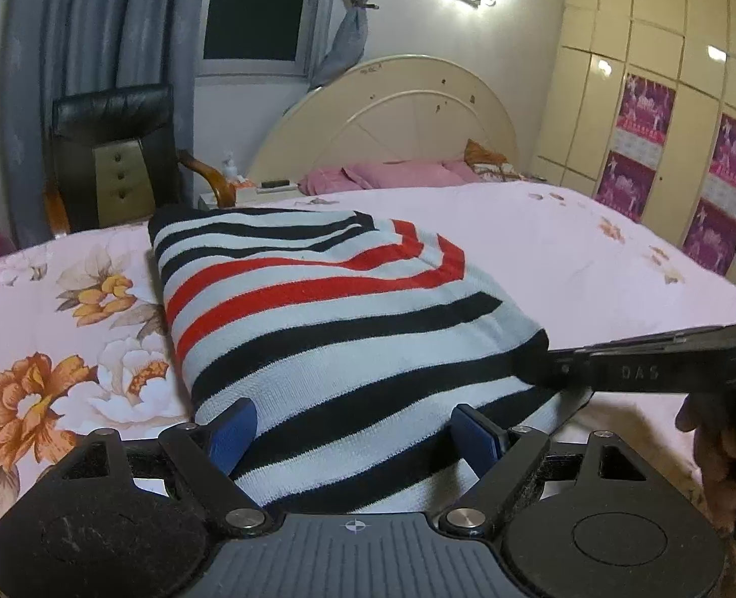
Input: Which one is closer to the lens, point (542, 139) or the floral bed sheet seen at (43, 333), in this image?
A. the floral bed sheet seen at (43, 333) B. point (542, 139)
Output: A.
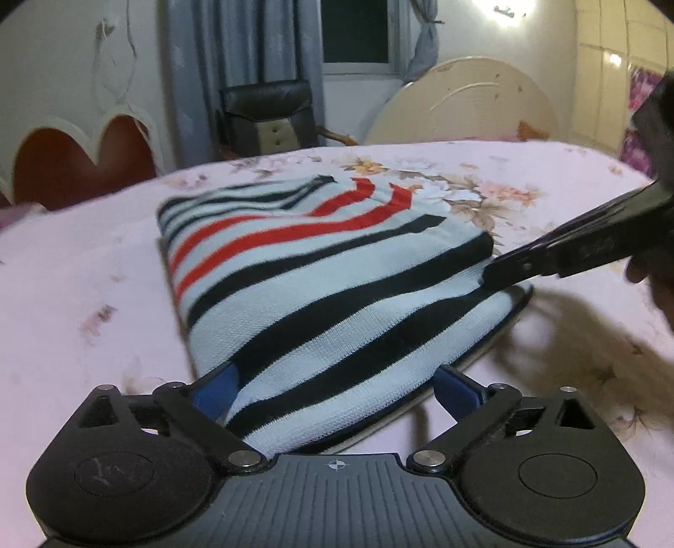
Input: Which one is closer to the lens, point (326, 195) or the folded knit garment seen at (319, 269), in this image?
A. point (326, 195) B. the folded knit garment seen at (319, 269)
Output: B.
